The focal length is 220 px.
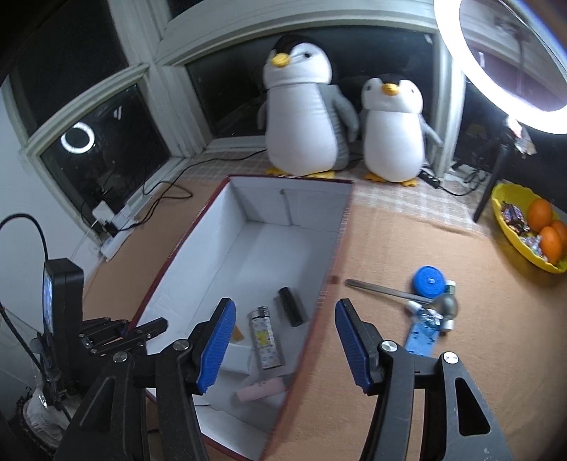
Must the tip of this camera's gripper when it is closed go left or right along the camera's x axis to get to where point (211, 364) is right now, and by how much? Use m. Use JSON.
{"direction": "left", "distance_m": 0.030}

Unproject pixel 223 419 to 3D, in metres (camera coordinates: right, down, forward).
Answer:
(-0.072, 0.205, 0.193)

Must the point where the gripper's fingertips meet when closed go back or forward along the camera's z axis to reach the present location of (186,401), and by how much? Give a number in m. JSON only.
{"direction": "back", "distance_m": 0.080}

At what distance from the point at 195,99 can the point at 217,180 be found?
30.6 cm

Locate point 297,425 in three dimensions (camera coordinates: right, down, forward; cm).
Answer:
(1.5, 20.1, 18.6)

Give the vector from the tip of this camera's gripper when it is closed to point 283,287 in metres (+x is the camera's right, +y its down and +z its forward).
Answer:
(-0.003, 0.019, 0.170)

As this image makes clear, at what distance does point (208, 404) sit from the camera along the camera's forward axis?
212 mm

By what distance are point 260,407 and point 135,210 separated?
580 mm

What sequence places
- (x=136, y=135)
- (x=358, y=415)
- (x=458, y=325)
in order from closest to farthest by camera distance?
(x=358, y=415) → (x=458, y=325) → (x=136, y=135)

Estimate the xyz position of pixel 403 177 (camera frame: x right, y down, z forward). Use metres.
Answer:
(0.227, -0.131, 0.359)

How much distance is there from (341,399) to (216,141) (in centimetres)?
73.7

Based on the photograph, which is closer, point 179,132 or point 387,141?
point 387,141

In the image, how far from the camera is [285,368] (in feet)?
0.759

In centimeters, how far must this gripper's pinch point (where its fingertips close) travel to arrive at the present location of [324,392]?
15.6

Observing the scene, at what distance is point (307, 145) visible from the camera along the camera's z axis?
1.222ft

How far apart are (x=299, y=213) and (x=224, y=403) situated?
11.37 inches

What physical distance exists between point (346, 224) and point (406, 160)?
227mm

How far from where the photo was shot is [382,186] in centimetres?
38.8

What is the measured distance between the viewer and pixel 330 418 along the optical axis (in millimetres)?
184

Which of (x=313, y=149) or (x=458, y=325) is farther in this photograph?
(x=313, y=149)

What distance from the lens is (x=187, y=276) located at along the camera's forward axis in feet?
0.895

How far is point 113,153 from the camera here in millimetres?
438

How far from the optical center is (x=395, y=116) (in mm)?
283

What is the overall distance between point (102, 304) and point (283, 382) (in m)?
0.421

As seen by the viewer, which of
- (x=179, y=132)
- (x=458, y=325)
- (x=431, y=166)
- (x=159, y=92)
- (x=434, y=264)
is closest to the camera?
(x=458, y=325)

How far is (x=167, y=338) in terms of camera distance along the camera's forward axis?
0.247 metres
